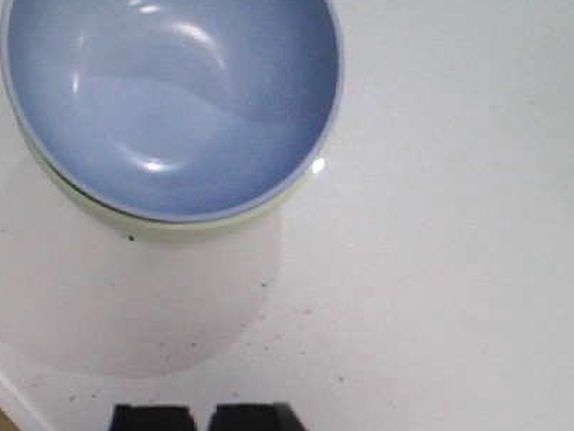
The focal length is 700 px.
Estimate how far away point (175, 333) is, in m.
0.310
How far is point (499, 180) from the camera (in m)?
0.349
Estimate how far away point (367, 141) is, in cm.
35.3
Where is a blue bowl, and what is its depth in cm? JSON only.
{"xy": [173, 73], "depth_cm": 33.1}
